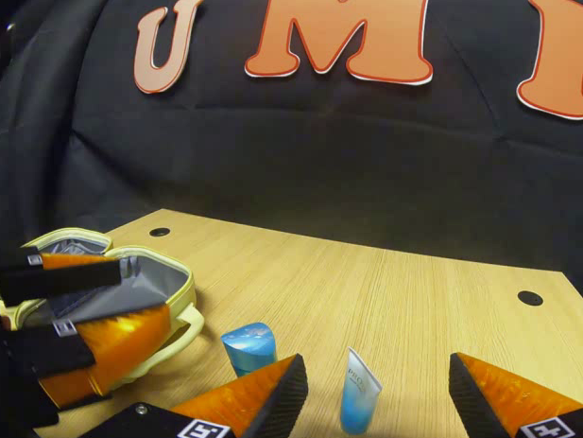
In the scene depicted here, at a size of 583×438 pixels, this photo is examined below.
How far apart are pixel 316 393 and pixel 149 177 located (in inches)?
29.78

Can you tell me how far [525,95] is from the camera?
35.7 centimetres

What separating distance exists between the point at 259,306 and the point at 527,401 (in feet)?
1.397

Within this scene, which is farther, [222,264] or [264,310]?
[222,264]

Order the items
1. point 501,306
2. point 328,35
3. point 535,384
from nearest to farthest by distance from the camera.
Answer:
1. point 535,384
2. point 501,306
3. point 328,35

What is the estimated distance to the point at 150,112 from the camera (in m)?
0.701

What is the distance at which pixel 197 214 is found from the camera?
79.5cm

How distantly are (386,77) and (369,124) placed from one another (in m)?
0.102

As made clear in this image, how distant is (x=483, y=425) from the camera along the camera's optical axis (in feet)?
0.224

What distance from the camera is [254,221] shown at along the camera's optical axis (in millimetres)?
726

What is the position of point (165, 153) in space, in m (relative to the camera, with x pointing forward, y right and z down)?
(0.737, -0.339, -0.188)

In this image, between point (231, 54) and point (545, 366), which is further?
point (231, 54)

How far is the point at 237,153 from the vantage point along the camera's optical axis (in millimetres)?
649

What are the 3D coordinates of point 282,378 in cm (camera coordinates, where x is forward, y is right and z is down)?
(12.4, -0.9, 8.2)

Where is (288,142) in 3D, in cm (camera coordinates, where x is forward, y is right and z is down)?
(58.8, -1.1, -17.0)

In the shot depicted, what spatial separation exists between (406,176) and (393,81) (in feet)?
0.651

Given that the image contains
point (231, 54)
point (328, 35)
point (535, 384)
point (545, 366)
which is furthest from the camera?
point (231, 54)

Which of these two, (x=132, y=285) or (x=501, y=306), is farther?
(x=132, y=285)

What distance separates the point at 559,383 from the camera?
0.715ft

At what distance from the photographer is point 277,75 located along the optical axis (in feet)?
1.727

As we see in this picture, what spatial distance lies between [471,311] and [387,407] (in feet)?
0.815

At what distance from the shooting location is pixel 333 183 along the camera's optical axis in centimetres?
59.5

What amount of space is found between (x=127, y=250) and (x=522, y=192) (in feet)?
2.414
